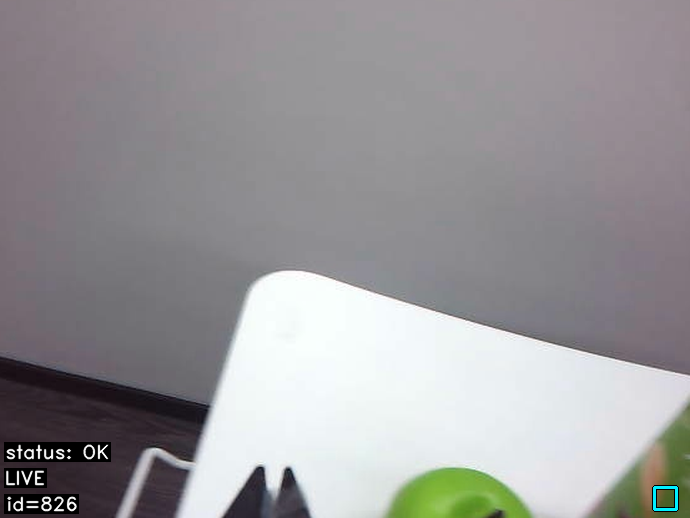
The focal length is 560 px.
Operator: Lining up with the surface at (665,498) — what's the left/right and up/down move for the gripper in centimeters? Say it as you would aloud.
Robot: Right by seventeen centimetres; down by fifteen centimetres
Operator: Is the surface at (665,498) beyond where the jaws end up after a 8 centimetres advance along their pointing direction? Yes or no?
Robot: Yes
